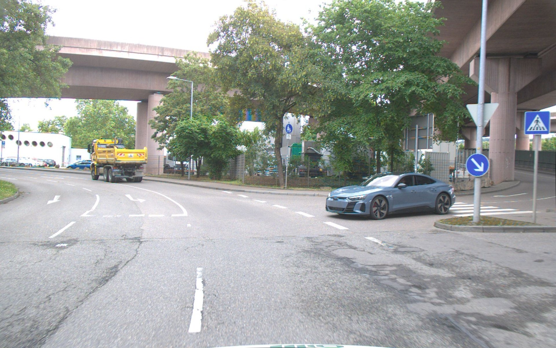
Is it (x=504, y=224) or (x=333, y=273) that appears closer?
(x=333, y=273)

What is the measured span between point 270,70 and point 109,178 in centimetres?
1714

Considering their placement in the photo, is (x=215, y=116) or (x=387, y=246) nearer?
(x=387, y=246)

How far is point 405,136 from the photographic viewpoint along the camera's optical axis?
2918cm

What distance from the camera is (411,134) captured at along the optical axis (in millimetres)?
28744

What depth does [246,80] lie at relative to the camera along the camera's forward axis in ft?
97.4

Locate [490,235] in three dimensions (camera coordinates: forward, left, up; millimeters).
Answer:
(10934, -4854, -1431)

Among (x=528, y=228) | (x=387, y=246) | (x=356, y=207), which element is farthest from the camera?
(x=356, y=207)

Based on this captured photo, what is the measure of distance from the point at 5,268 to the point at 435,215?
491 inches

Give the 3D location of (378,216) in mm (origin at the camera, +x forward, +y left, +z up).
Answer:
(14372, -2948, -1326)

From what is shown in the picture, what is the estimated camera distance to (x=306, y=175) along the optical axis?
3770 centimetres

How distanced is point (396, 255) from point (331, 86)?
21.8 meters

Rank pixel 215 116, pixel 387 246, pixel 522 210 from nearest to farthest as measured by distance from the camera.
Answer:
pixel 387 246
pixel 522 210
pixel 215 116

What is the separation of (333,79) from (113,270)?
80.6 feet

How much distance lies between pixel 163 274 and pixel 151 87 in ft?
162

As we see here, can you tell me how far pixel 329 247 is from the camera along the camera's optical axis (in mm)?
9322

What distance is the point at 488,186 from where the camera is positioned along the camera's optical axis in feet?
109

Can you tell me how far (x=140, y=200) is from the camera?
72.0 ft

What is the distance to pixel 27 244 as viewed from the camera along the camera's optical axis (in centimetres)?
952

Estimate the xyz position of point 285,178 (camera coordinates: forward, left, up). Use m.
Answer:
(37.33, -0.28, -0.56)

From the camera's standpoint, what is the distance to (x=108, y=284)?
6.29 m

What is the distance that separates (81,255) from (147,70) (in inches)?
1847

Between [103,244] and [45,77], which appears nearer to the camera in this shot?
[103,244]
